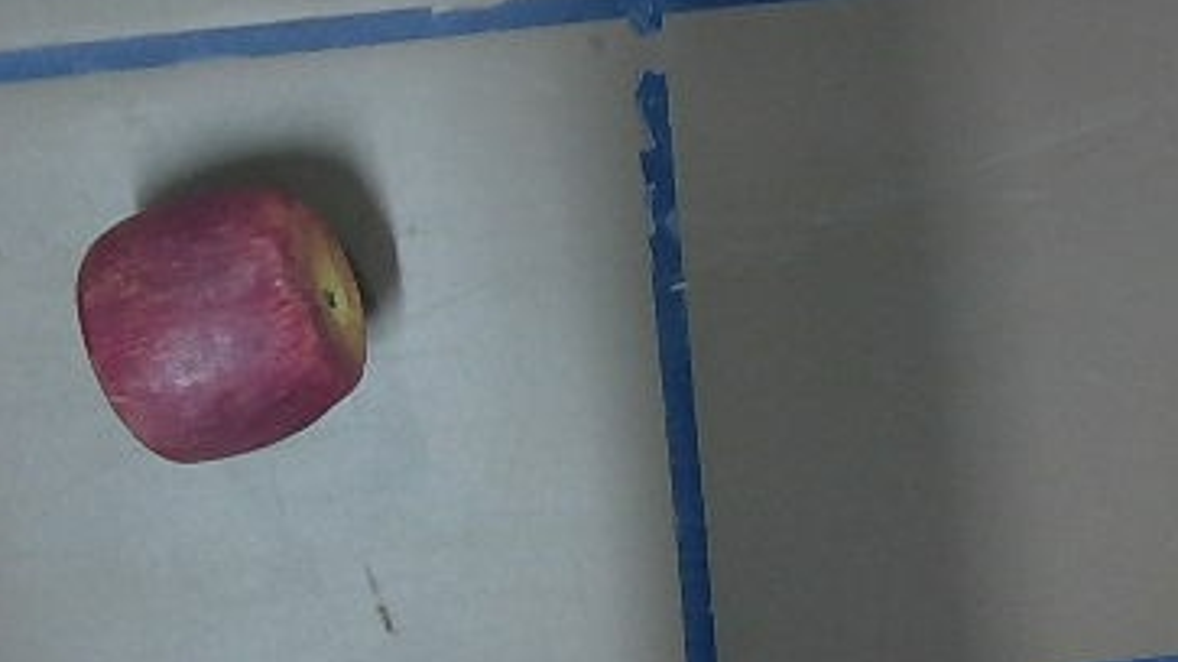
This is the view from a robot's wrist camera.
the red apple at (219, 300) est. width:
76 millimetres
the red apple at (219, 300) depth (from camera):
408 millimetres
